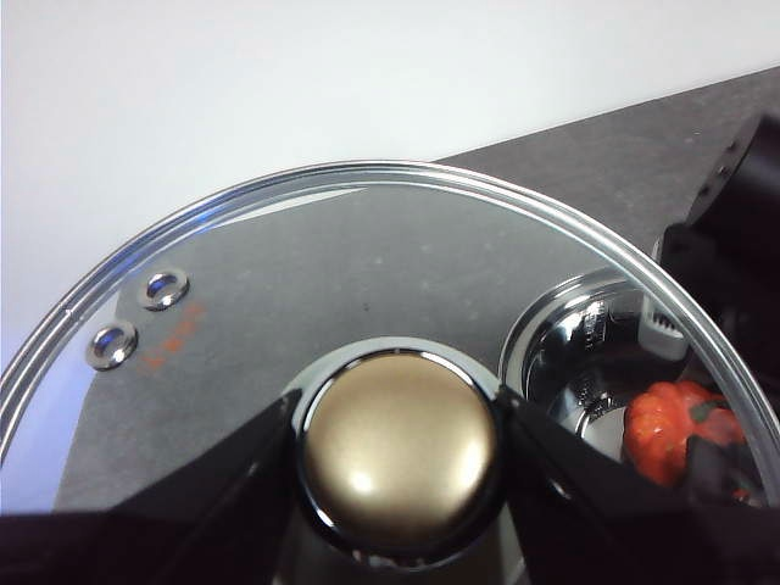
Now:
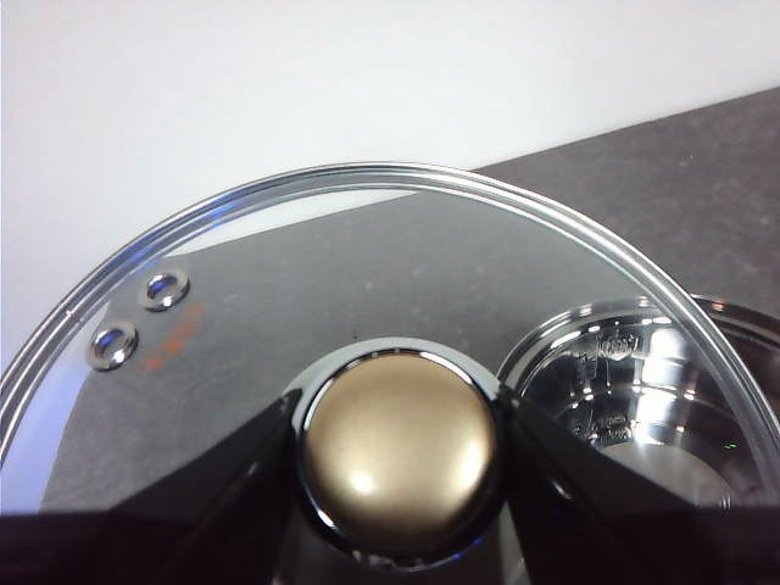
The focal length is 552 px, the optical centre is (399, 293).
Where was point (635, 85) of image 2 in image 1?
[641, 63]
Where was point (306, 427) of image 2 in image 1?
on the gripper
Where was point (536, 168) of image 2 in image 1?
[543, 147]
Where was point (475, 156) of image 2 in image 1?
[479, 138]
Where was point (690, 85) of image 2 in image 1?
[695, 63]
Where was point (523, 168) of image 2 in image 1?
[530, 147]
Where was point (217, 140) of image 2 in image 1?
[228, 119]
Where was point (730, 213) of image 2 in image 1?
hidden
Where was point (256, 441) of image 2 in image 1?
on the gripper
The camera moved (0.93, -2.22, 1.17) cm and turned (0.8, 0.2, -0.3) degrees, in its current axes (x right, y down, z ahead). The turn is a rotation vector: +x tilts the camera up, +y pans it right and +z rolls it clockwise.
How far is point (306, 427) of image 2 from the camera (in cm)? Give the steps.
In image 1: it moves with the camera, so can't triangulate
Depth by eye: about 10.5 cm
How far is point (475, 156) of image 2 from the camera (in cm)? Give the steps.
In image 1: (479, 138)
Lens distortion: small
With the camera's turn undone = (479, 138) rotated by (-0.8, -0.2, 0.3) degrees = (478, 147)
Parallax in y = 147 - 156 = -9 px, too small to triangulate
Depth by eye: about 83.8 cm
